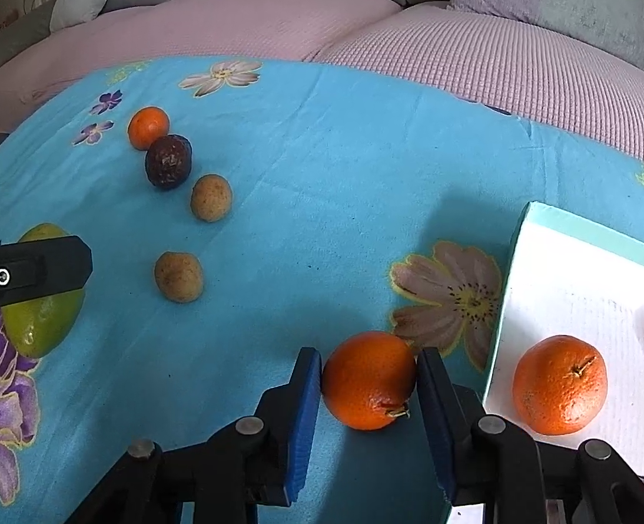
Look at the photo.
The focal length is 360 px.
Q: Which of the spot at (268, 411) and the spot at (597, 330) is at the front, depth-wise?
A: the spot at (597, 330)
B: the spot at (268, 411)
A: B
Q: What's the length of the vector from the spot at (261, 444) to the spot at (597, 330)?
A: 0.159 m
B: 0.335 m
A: A
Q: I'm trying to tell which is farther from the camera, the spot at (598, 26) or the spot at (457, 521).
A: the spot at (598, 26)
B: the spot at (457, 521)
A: A
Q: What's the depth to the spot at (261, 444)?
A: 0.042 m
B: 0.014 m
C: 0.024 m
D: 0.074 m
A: D
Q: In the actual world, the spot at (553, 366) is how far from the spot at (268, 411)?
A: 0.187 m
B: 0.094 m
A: B
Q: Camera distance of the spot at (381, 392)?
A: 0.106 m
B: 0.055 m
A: A
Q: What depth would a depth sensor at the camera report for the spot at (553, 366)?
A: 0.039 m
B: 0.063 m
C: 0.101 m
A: C
